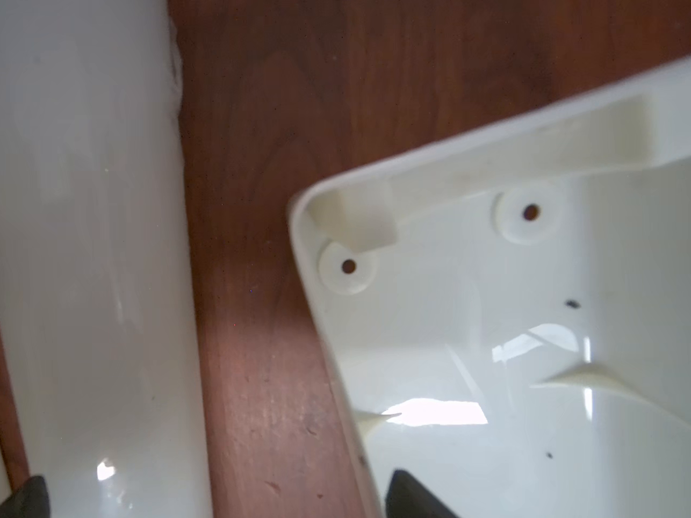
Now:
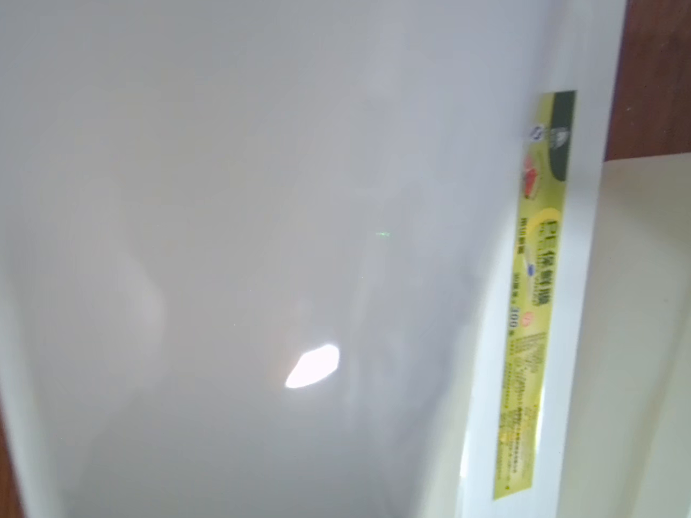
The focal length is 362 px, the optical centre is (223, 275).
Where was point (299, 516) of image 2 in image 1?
moved
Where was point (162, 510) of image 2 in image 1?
moved
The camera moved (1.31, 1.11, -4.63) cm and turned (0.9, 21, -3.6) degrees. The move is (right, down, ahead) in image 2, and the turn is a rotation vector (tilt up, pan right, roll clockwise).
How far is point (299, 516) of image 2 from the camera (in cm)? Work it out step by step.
Same point in image 1: it moved, so can't triangulate
Estimated depth ≈ 7.6 cm
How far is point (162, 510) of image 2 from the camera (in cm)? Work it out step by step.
Same point in image 1: it moved, so can't triangulate
Estimated depth ≈ 8.0 cm
